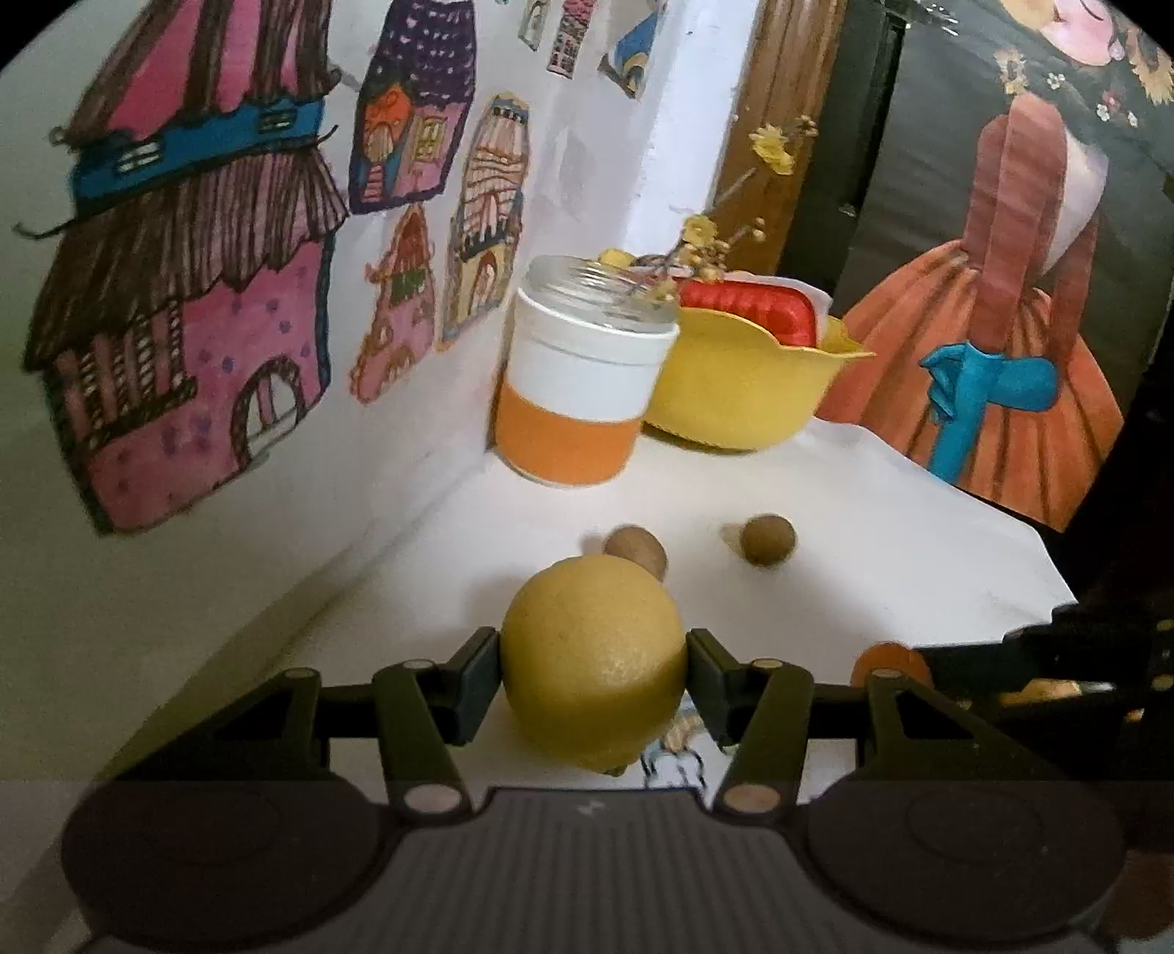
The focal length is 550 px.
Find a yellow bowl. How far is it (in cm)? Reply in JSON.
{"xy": [731, 389], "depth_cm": 31.8}
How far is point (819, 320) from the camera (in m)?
0.32
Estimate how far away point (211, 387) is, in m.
0.09
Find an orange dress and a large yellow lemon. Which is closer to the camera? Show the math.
Orange dress: pixel (972, 289), depth ≈ 57.6 cm
Large yellow lemon: pixel (593, 637), depth ≈ 13.0 cm
Compare the depths: 13.0 < 57.6
Answer: large yellow lemon
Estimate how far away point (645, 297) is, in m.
0.26
